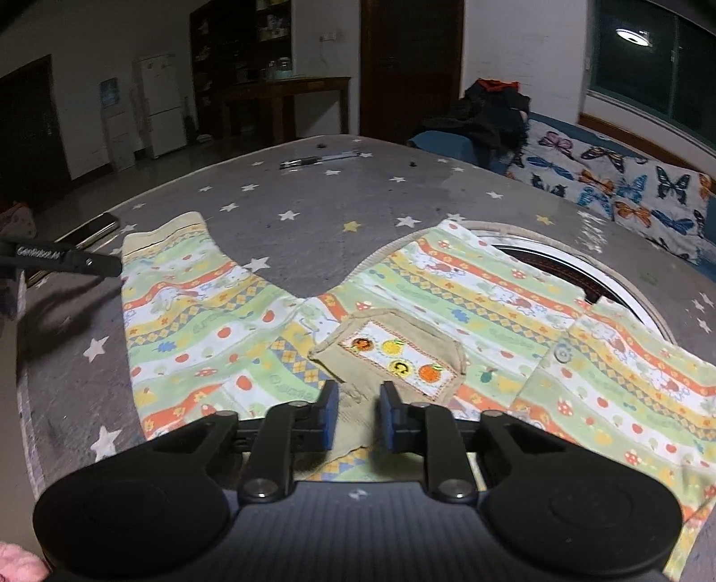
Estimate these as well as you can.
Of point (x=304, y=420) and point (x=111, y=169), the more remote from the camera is point (x=111, y=169).
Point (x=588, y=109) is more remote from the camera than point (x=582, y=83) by 0.32 m.
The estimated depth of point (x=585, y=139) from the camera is 1.30 m.
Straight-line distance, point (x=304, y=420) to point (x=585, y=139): 1.97 m.
